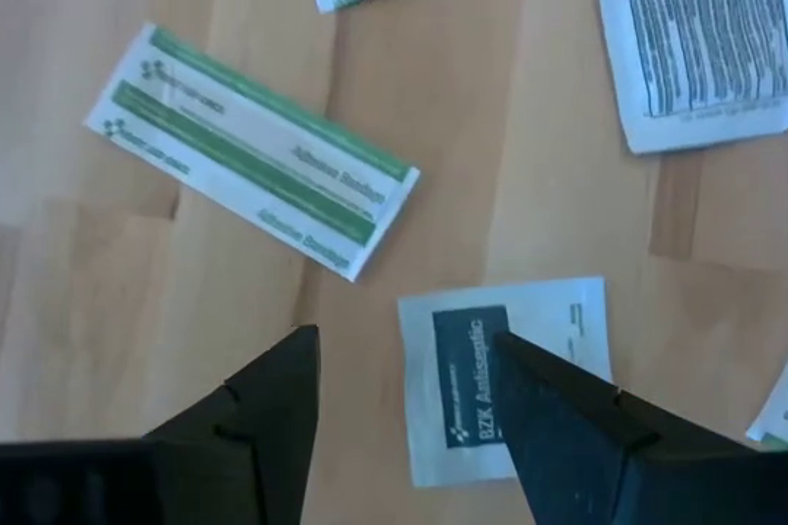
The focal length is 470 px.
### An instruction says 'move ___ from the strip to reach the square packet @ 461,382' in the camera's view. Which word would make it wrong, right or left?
left

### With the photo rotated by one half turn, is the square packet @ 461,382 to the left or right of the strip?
left

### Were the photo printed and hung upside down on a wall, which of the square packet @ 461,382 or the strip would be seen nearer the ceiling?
the square packet

